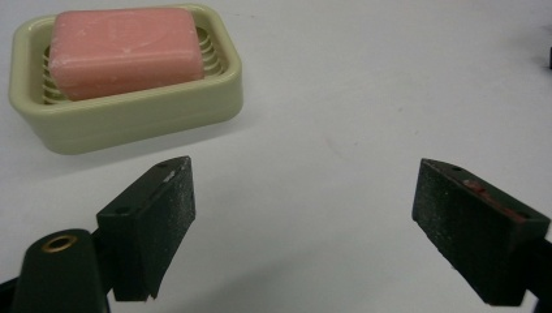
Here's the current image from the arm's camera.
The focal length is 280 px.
Of point (343, 60) and the cream ribbed soap dish at (130, 123), which is a longer way from the camera? Answer: Point (343, 60).
whether point (0, 204) is farther from the viewer than point (397, 168) Answer: Nope.
Depth ordering question: point (500, 283) in front of point (426, 120) relative to the camera? Answer: Yep.
How far is point (483, 264) from where the picture was taken (centimetres)? Don't use digits. Answer: Seven centimetres.
Estimate the distance from the camera to point (245, 107). Measure in centimetres. Don't use digits. Answer: Twenty centimetres.
